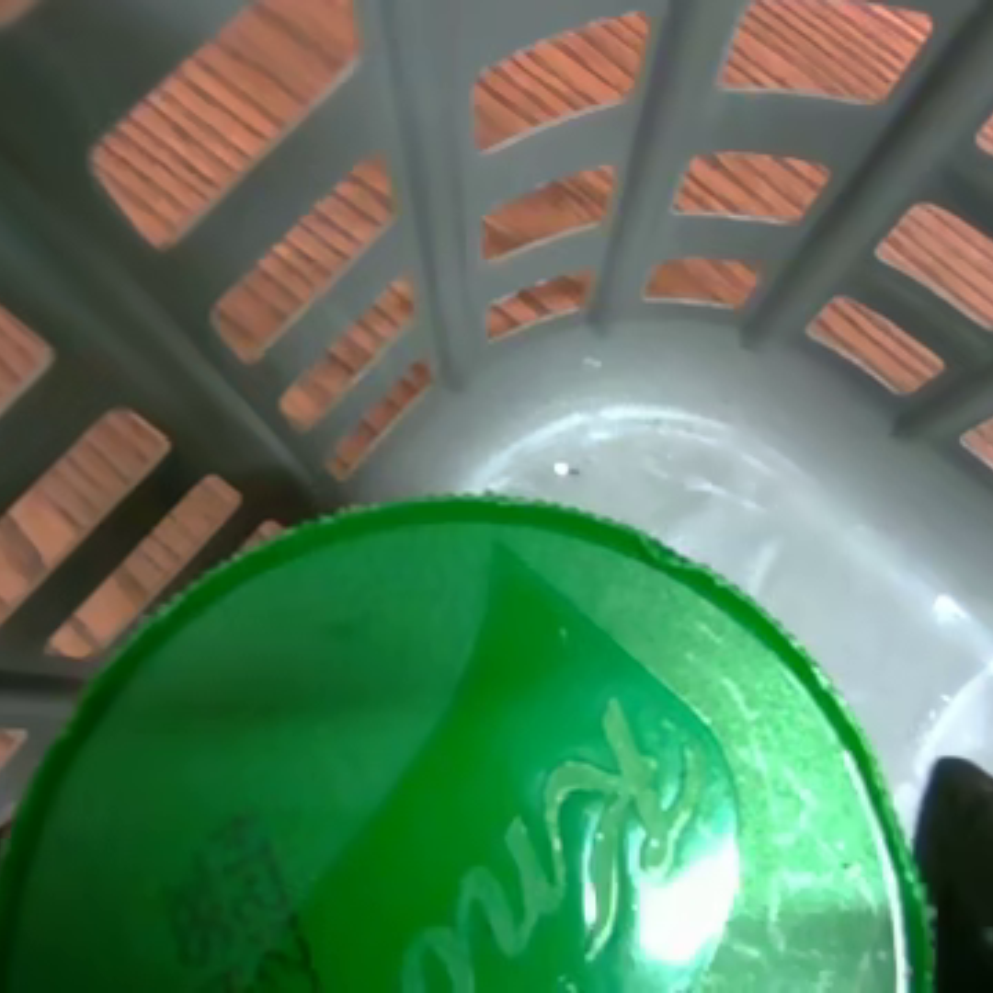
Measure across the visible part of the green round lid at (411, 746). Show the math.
Actual size ≈ 5.9 cm
Edge pixels: (56, 746), (864, 746)
Size in pixels = 864 − 56 = 808 px
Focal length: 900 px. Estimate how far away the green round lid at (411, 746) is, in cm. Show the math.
Distance = focal length × actual size ÷ size in pixels = 900 × 5.9 ÷ 808 = 6.6 cm
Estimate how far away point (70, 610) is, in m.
0.095
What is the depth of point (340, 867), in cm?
6.3
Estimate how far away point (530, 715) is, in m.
0.066
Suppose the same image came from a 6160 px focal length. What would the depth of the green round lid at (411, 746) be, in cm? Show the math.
Distance = focal length × actual size ÷ size in pixels = 6160 × 5.9 ÷ 808 = 45.0 cm
